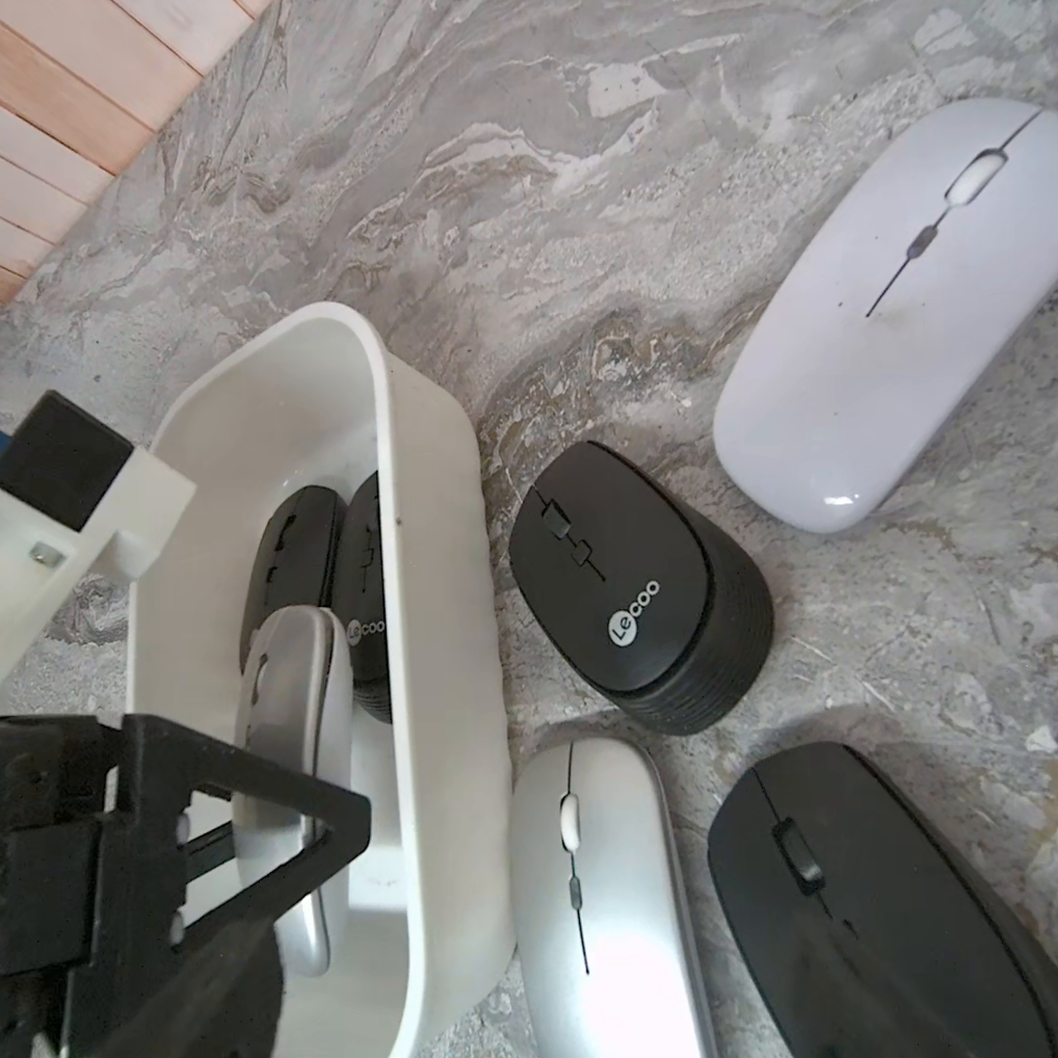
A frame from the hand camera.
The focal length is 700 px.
Moving the black mouse @ (643, 588) over to the white mouse @ (976, 212) requires a horizontal shift in the frame to the right.
compared to the white mouse @ (976, 212), the silver mouse @ (602, 914) is more to the left in this shot.
In image terms, the vertical direction the silver mouse @ (602, 914) must move to reach the white mouse @ (976, 212) is up.
